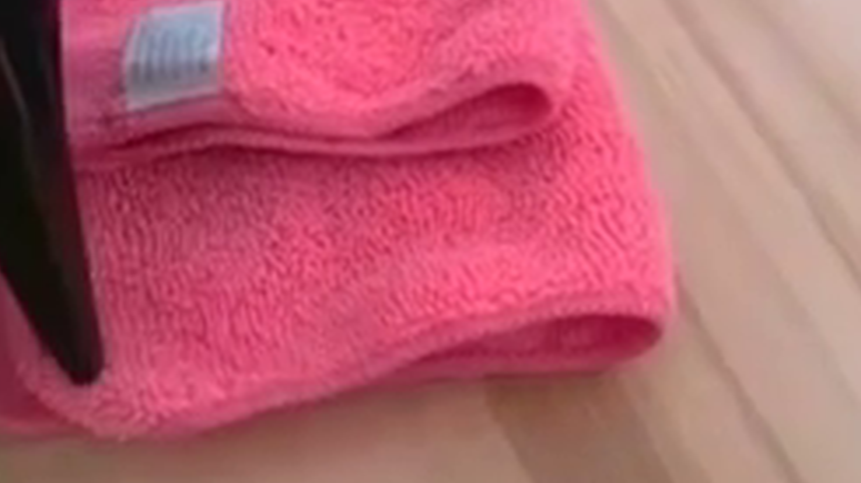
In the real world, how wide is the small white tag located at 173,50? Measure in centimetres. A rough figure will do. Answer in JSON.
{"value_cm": 2}
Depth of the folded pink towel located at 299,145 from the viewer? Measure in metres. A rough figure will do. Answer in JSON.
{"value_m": 0.24}
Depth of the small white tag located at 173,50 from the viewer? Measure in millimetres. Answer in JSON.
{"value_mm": 231}
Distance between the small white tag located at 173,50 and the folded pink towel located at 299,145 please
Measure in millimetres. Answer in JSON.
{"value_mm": 32}
